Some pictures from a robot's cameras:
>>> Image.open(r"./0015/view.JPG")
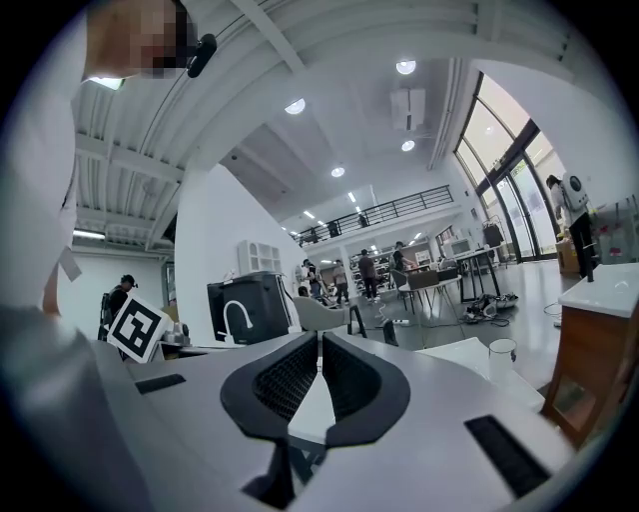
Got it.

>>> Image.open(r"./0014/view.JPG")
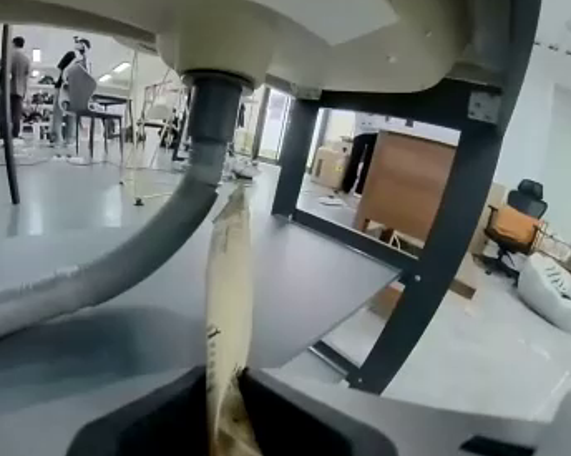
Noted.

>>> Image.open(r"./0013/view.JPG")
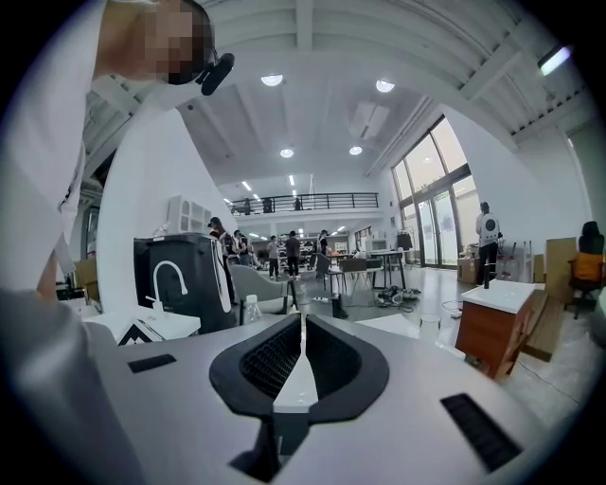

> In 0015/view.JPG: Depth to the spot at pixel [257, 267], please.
around 2.67 m
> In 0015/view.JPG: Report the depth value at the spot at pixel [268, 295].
around 1.30 m
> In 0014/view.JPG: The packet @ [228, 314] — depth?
around 0.09 m
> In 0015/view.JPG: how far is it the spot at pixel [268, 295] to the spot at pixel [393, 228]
around 5.19 m
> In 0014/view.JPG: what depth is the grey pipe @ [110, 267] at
around 0.14 m
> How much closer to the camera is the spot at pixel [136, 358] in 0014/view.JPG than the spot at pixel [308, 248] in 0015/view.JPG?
6.20 m
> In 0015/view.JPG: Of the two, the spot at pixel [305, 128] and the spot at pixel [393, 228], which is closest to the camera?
the spot at pixel [305, 128]
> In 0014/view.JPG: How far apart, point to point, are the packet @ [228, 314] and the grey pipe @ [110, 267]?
around 0.11 m
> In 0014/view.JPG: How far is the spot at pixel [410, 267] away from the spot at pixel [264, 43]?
around 0.38 m
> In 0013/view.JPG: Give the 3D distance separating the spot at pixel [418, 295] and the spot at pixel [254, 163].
around 6.50 m
